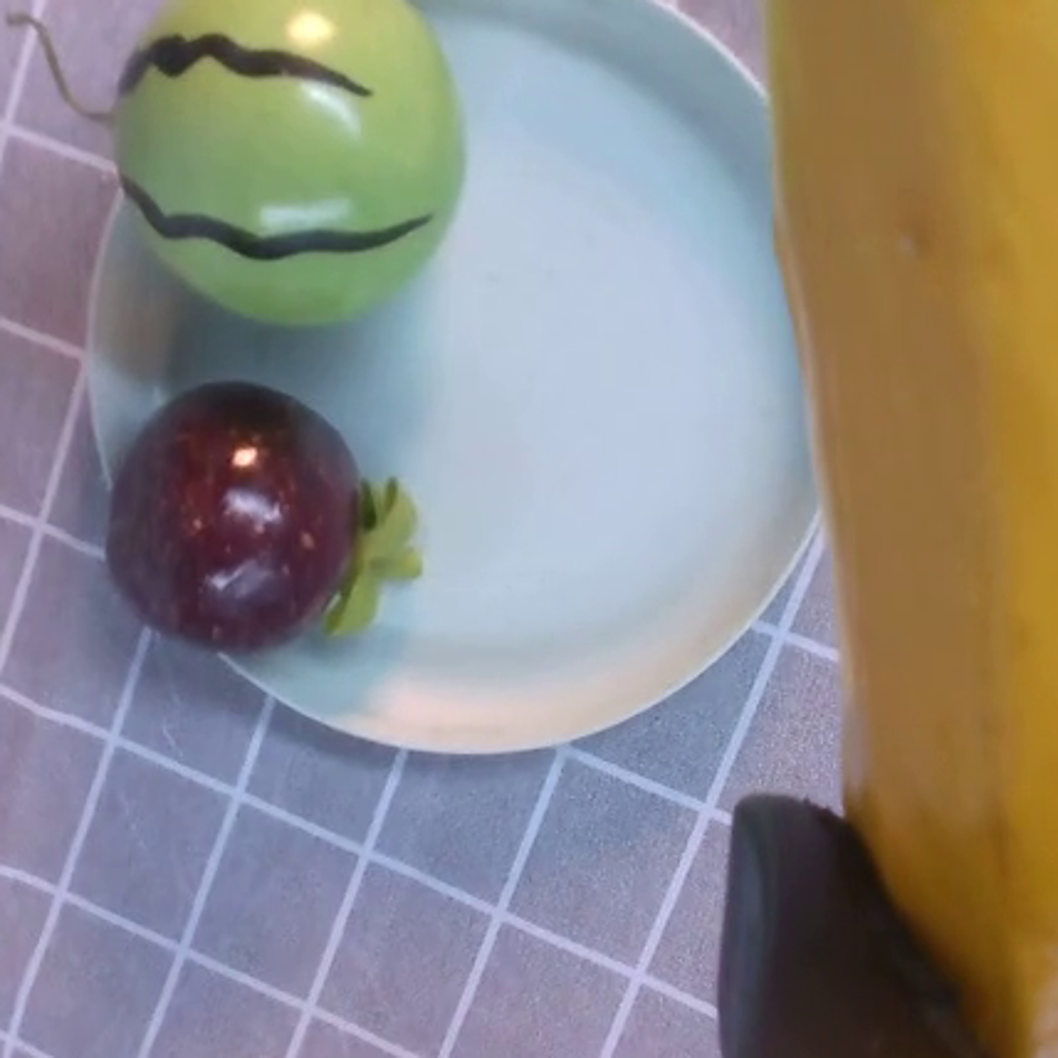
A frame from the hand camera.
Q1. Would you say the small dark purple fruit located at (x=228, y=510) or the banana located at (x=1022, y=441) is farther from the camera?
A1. That's the small dark purple fruit.

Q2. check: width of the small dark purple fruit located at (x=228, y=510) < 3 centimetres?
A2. No.

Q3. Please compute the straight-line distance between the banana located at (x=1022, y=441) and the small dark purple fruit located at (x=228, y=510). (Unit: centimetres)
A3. Estimated: 26.2 centimetres.

